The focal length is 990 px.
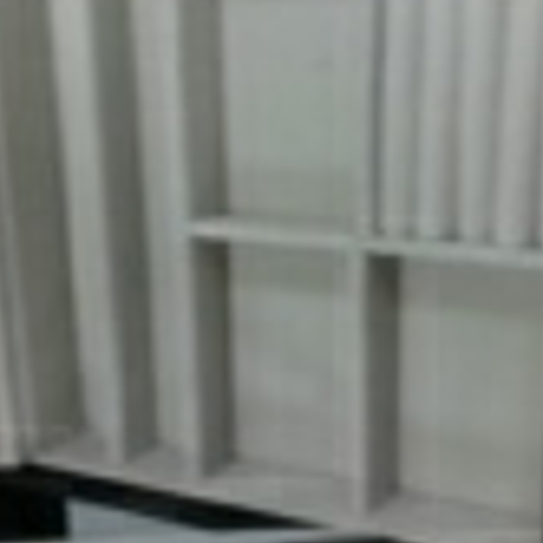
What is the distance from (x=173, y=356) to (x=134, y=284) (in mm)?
27

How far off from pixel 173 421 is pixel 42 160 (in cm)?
9.6

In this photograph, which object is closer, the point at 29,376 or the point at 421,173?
the point at 421,173

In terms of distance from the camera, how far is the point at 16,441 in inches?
13.22

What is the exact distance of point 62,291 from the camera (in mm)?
343

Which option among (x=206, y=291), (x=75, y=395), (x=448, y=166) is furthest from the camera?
(x=75, y=395)

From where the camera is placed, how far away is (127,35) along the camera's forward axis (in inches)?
12.39

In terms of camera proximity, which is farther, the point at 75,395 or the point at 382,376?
the point at 75,395

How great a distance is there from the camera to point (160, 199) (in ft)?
1.052

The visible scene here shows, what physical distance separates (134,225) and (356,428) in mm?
106

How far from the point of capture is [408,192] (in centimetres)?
24.9

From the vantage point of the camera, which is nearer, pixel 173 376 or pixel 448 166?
pixel 448 166

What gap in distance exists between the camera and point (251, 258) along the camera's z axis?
29.4 centimetres

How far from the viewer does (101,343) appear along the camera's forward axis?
0.340 metres

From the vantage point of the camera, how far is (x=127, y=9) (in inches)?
12.33

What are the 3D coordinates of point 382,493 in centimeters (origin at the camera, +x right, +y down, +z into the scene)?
(3.2, 6.4, 27.8)

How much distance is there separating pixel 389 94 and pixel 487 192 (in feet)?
0.114

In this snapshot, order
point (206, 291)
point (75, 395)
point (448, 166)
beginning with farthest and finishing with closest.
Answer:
point (75, 395)
point (206, 291)
point (448, 166)

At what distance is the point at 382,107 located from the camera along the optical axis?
248 mm

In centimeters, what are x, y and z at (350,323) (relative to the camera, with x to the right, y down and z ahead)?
(2.2, 1.5, 28.0)

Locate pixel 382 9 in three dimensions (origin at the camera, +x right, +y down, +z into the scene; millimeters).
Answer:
(27, -64, 245)

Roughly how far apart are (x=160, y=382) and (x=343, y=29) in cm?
13.7

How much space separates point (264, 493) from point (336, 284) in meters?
0.065
